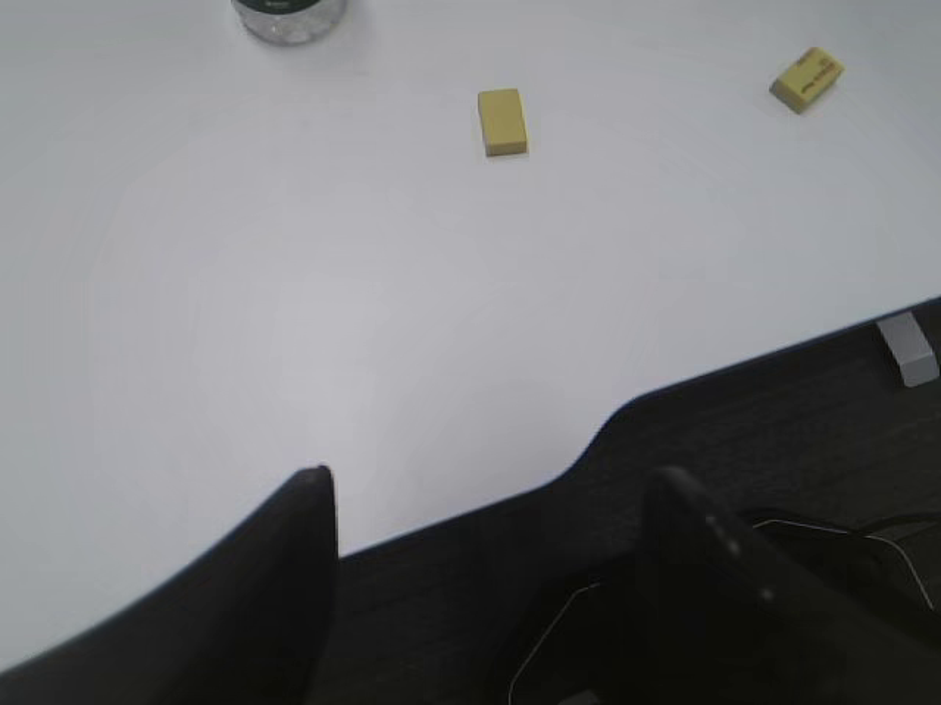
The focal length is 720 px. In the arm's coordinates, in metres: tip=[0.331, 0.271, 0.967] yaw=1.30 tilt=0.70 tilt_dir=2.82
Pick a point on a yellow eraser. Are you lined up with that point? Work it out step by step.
Yellow eraser: at (502, 106)
Spot straight below the gripper: (448, 571)
Offset right in the image ≈ 0.019 m
Offset up in the image ≈ 0.221 m
Image right, in the arm's axes = (cos(yaw), sin(yaw)) = (cos(1.30), sin(1.30)) = (0.267, 0.964)
Image up, in the arm's axes = (-sin(yaw), cos(yaw)) = (-0.964, 0.267)
Move = offset right * image right + offset up * image up = 0.019 * (0.267, 0.964) + 0.221 * (-0.964, 0.267) = (-0.208, 0.077) m
Goal = tip + move = (0.331, 0.271) + (-0.208, 0.077) = (0.123, 0.348) m
Distance to move = sqrt((-0.208)^2 + 0.077^2) = 0.222 m
Lined up (within 0.02 m)? 0.222 >= 0.02, so no
